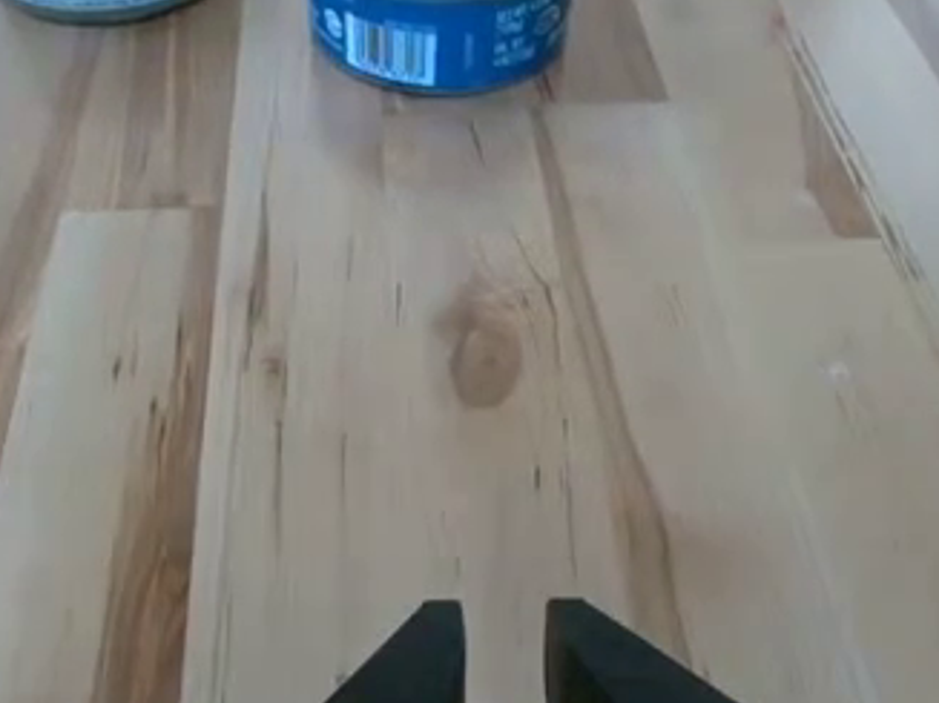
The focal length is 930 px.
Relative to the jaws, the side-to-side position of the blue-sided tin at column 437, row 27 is 8 mm to the left.
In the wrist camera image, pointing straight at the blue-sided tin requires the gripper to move up.
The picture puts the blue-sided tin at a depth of 263 mm.
